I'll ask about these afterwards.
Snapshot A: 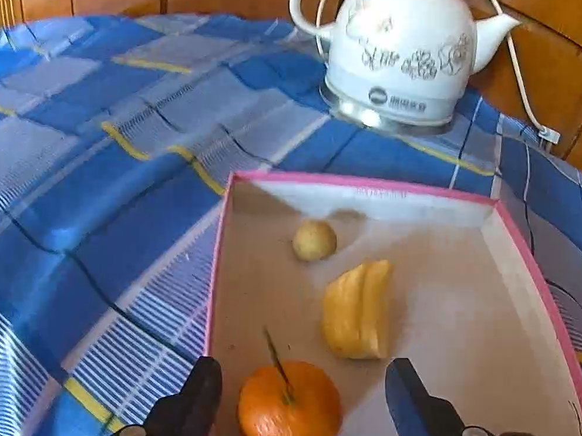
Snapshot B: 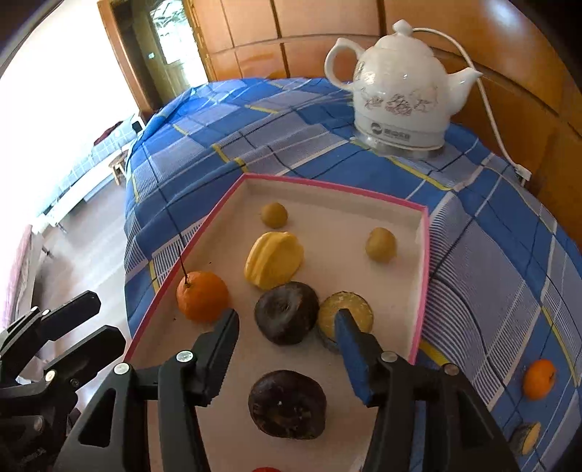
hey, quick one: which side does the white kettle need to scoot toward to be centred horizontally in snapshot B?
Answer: left
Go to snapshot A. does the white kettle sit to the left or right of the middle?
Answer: right
